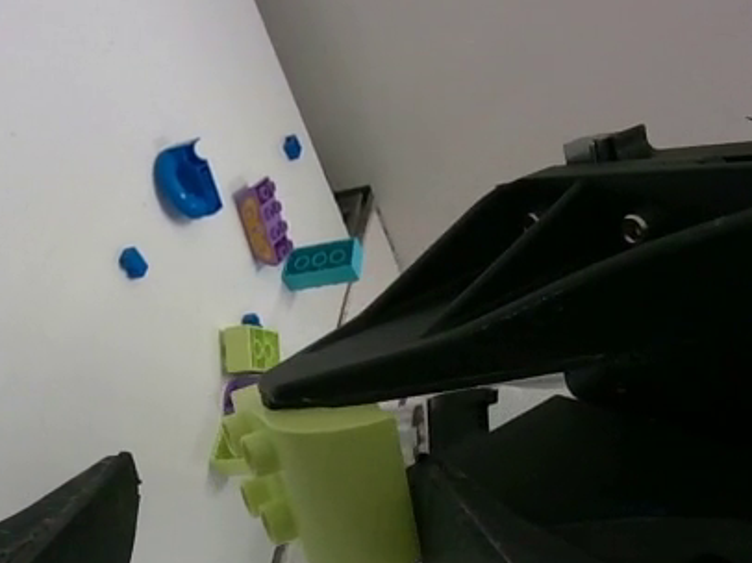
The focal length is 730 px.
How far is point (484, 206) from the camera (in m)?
0.167
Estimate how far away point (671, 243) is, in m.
0.113
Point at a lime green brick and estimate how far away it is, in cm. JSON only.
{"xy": [249, 345], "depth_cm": 50.1}
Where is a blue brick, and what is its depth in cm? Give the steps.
Position in the image: (326, 262)
Endpoints: (283, 272), (361, 258)
Span in the image = sqrt((361 - 283)^2 + (272 - 258)^2) = 79 px
Actual span: about 6.8 cm
Depth = focal length * actual span / span in the image = 730 * 6.8 / 79 = 62.8 cm
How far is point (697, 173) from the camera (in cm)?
12.3
